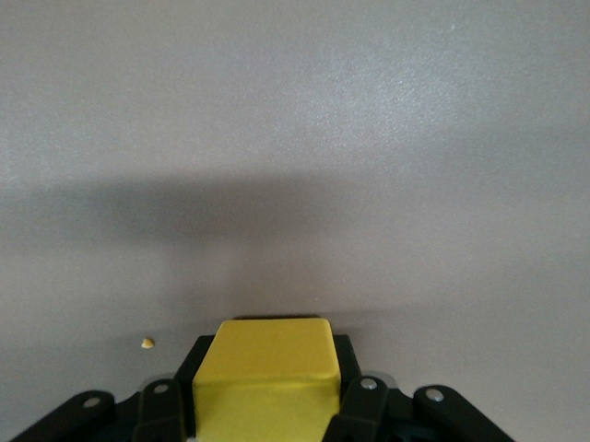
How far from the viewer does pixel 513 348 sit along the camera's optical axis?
161 mm

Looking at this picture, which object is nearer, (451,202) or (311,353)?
(311,353)

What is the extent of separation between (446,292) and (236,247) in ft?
0.306

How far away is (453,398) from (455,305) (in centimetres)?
5.9

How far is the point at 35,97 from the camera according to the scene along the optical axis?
13.8 cm

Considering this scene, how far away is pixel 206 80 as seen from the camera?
0.138 m

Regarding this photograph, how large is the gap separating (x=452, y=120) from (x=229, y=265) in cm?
10.9

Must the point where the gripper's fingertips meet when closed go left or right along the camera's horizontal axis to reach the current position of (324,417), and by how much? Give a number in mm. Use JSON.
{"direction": "right", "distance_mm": 19}

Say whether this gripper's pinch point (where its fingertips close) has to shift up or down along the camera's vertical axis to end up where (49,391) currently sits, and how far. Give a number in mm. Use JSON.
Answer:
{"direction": "down", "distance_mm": 19}

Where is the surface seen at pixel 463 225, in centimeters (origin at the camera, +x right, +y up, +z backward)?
(7.0, -0.1, -15.0)

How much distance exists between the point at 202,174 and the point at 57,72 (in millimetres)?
67

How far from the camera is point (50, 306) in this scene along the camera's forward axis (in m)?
0.155

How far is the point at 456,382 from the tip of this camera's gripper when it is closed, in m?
0.086

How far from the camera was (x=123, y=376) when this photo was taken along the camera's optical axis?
0.531 feet

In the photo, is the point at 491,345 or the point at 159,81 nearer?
the point at 159,81

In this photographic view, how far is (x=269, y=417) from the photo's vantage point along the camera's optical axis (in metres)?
0.114

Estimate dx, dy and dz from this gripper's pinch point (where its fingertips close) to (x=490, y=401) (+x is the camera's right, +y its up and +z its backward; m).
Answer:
(0.102, -0.024, -0.002)

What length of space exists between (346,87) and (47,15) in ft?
0.379

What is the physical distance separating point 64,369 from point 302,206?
0.433 feet

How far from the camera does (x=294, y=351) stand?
12.8 cm

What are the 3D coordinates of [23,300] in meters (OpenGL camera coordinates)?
(-0.120, -0.034, -0.154)

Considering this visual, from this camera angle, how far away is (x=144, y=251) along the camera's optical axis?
151 mm

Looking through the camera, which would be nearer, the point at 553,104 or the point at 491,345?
the point at 553,104

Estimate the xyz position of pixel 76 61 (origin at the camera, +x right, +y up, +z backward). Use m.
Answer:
(-0.085, 0.062, -0.136)

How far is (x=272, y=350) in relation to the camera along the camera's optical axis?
0.129 m
